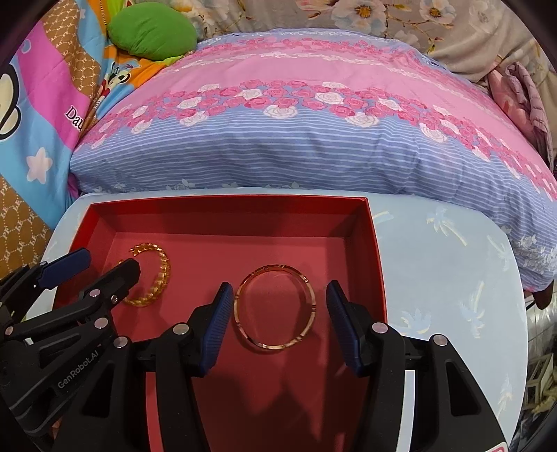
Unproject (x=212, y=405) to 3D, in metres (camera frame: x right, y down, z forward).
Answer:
(-0.046, 0.117, 0.107)

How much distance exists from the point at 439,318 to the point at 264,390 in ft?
0.463

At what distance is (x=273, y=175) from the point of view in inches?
9.08

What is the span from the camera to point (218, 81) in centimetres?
28.9

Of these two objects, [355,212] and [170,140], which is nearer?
[355,212]

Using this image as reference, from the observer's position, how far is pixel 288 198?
13.5cm

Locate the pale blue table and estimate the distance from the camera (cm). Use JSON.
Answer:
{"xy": [445, 264], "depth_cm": 14.7}

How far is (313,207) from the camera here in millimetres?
139

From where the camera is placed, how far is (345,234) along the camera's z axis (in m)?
0.162

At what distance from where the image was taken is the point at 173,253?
169 mm

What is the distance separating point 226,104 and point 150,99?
19.0 centimetres

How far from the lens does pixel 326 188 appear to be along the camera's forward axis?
0.749 ft

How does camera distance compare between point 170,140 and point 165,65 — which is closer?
point 170,140

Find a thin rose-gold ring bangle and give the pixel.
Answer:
(274,309)

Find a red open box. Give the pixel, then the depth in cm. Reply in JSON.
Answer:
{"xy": [222, 208], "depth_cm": 14.6}

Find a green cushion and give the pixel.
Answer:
(150, 29)

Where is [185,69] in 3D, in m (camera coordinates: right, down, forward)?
(-0.227, -0.399, 0.371)

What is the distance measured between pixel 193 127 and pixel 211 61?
0.357 m

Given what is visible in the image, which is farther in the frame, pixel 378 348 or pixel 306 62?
pixel 306 62

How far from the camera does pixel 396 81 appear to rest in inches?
11.60

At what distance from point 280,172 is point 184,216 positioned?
11.5 cm
